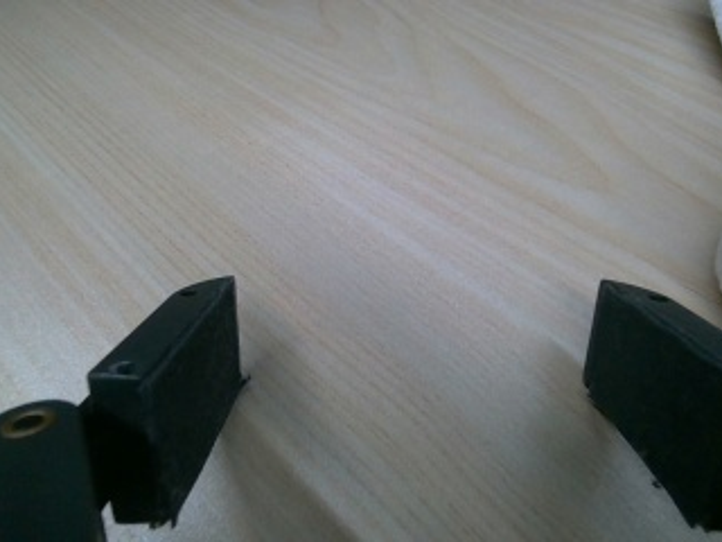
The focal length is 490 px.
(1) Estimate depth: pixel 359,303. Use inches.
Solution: 4.4
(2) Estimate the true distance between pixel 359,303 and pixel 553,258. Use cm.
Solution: 4.8
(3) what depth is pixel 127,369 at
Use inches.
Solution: 2.4
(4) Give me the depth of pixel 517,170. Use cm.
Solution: 13.1
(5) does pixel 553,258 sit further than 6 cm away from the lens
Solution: Yes.
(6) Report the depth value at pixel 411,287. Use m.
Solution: 0.113
